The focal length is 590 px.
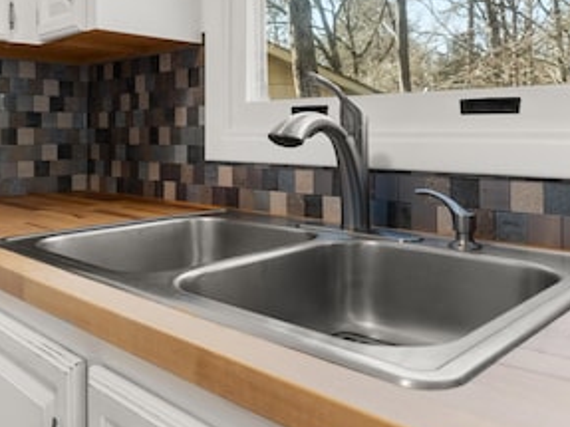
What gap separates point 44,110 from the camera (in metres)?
1.97

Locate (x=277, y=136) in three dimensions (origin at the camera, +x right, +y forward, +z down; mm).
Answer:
(-15, 1003, -135)

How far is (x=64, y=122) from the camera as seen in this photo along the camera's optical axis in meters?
2.04

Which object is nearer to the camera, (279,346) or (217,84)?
(279,346)

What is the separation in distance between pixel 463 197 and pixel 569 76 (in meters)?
0.29

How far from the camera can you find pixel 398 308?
110cm

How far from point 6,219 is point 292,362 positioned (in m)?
1.09

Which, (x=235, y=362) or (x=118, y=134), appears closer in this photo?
(x=235, y=362)

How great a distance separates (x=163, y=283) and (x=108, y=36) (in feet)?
3.05

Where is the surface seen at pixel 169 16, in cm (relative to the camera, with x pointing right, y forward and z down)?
(-32, 155, -54)

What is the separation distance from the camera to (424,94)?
1.23 meters

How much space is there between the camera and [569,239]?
1054 millimetres

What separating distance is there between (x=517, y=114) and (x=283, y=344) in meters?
0.72

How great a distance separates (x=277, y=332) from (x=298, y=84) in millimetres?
1021

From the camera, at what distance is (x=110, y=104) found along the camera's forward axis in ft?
6.51

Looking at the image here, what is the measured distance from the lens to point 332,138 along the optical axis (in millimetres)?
1154

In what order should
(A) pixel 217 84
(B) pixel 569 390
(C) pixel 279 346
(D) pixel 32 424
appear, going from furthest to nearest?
(A) pixel 217 84 > (D) pixel 32 424 > (C) pixel 279 346 > (B) pixel 569 390

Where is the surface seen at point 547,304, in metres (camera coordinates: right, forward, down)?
(0.30, 0.72, 0.10)

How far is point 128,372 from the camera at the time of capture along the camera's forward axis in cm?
76

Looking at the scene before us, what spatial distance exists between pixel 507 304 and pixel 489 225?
0.21 meters

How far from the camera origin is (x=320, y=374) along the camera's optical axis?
1.78 feet

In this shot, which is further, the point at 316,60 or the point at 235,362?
the point at 316,60

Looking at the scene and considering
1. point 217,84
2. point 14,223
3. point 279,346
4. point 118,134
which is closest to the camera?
point 279,346
